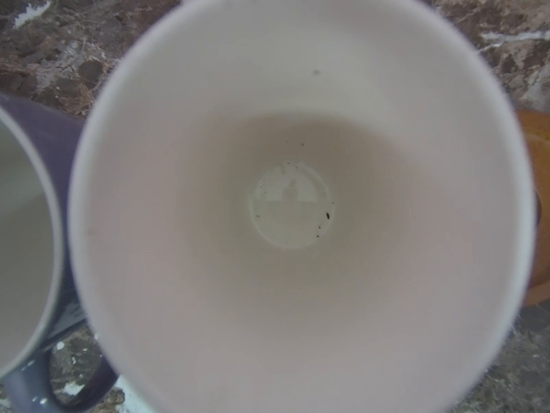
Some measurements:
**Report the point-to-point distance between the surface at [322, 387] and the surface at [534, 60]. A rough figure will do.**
About 0.20m.

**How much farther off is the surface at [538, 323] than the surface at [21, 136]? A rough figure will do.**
That's about 0.08m.

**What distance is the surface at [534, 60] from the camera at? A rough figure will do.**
0.13m, roughly.

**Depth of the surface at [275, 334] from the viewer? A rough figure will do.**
Looks like 0.07m.

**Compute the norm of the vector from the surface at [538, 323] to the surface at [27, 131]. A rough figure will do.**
That's roughly 0.27m.

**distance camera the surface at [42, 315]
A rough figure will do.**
0.07m, roughly.

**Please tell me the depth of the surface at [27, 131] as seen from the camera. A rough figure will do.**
The surface at [27, 131] sits about 0.07m away.

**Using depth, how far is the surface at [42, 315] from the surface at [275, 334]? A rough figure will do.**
Approximately 0.07m.

